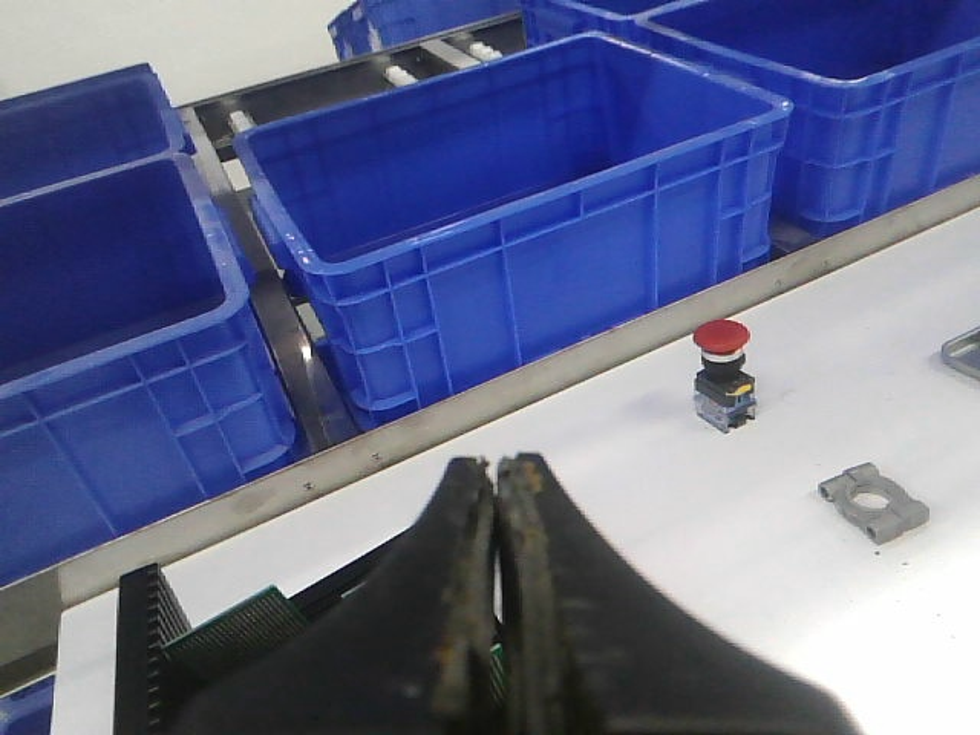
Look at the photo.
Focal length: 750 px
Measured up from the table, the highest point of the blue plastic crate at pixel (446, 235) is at 8 inches.
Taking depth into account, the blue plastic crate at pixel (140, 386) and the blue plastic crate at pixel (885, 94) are 26 inches apart.
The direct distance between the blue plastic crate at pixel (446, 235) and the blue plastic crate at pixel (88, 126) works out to 26 inches.
